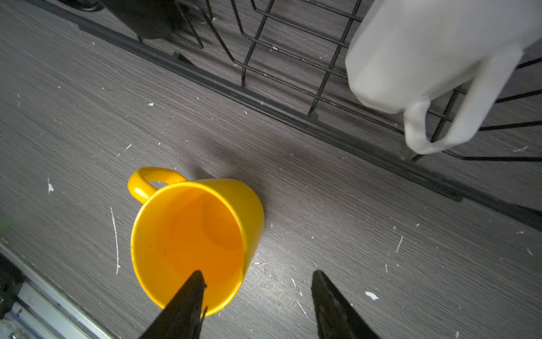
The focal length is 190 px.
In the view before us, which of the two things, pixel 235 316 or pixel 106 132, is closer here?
pixel 235 316

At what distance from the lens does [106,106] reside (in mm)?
245

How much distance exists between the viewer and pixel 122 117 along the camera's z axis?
0.793ft

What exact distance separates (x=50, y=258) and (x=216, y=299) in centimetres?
29.0

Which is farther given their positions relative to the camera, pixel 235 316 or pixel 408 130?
pixel 235 316

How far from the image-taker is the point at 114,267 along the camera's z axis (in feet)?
0.792

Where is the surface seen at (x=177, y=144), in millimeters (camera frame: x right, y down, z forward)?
(-98, -31, 229)

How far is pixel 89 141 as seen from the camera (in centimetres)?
24.9

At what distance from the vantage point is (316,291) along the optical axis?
87 mm

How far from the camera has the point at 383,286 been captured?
0.193 meters

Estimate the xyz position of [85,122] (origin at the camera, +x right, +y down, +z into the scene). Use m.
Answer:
(-0.229, -0.061, 0.250)

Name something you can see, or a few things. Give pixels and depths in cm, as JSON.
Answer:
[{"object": "loop handle", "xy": [141, 186], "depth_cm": 14.4}, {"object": "grey wood-grain table", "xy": [352, 235], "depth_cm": 19.8}]

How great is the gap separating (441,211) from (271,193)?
0.169 meters

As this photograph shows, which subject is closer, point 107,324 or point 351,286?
point 351,286

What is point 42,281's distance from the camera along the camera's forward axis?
25.7cm

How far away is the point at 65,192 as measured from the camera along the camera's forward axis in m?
0.254

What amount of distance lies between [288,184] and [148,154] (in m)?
0.175

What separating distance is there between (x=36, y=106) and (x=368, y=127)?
1.412 ft
